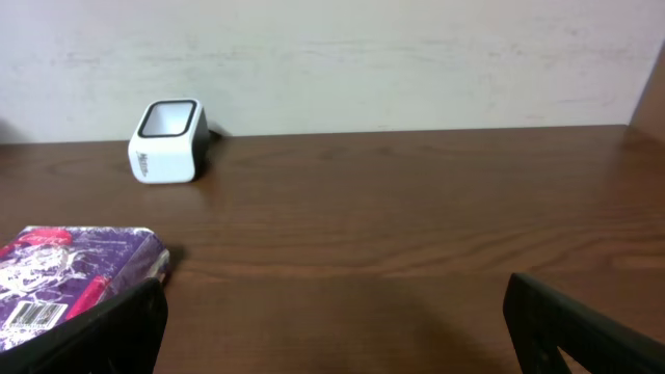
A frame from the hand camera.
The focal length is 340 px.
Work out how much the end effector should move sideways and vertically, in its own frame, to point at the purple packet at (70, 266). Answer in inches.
Go 7.9 inches to the left and 3.6 inches down.
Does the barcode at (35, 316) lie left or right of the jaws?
Going by the photo, left.
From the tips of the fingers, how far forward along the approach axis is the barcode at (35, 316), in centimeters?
9.4 centimeters in the pointing direction.
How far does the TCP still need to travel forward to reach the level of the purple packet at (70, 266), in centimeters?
About 13.4 centimeters along the axis.
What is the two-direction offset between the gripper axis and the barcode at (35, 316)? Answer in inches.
The in-plane displacement from the gripper axis to the barcode at (35, 316) amounts to 7.8 inches to the left and 4.0 inches down.
